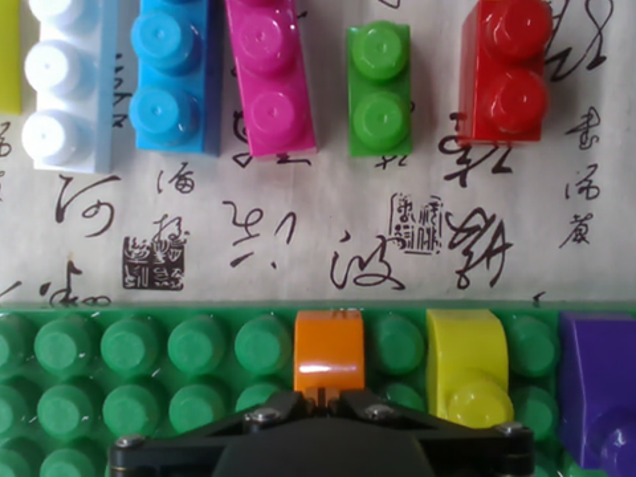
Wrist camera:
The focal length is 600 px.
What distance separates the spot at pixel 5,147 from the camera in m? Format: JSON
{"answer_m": 0.316}

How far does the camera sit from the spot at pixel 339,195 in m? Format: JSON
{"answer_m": 0.312}

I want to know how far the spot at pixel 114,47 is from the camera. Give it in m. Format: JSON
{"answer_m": 0.307}

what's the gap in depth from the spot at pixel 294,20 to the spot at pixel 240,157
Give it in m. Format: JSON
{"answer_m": 0.042}

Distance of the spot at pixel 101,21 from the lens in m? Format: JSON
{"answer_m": 0.293}

